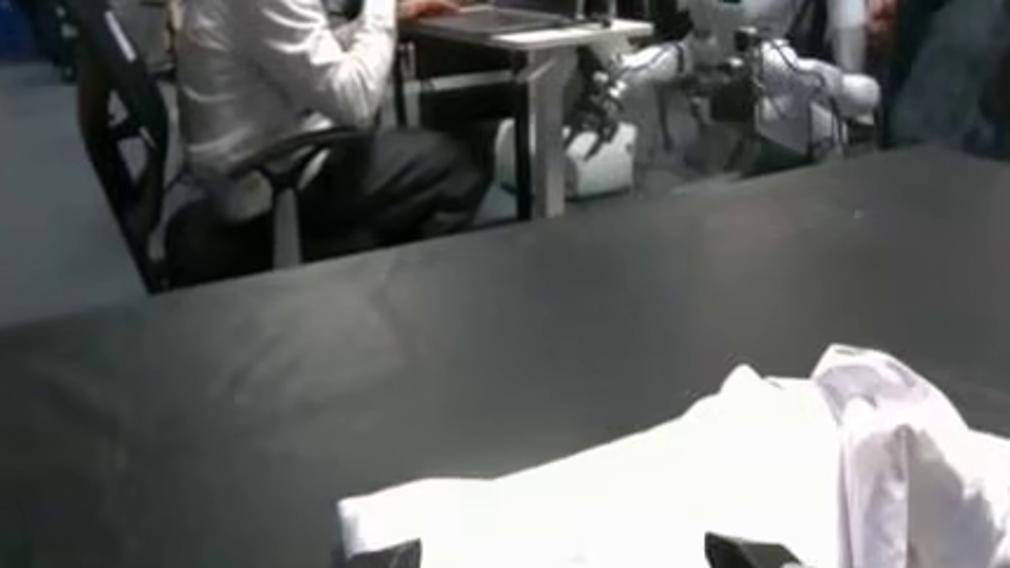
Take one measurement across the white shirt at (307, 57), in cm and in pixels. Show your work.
Physical size ≈ 39.8 cm
Opposite edges: (179, 57), (393, 57)
Size in the image = 393 - 179 = 214 px
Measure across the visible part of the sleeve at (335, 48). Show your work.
Physical size ≈ 24.2 cm
Opposite edges: (256, 29), (390, 62)
Size in the image = √((390 - 256)² + (62 - 29)²) = 138 px
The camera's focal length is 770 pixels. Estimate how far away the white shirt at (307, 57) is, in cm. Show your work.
Depth = focal length · physical size / size in the image = 770 · 39.8 / 214 = 143.2 cm
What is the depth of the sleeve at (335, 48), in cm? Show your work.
Depth = focal length · physical size / size in the image = 770 · 24.2 / 138 = 135.0 cm
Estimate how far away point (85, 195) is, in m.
3.18
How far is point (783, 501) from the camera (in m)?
0.35
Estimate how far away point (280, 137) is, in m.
1.51
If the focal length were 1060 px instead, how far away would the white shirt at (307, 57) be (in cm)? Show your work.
Depth = focal length · physical size / size in the image = 1060 · 39.8 / 214 = 197.1 cm
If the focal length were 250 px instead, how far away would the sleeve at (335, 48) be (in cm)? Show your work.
Depth = focal length · physical size / size in the image = 250 · 24.2 / 138 = 43.8 cm
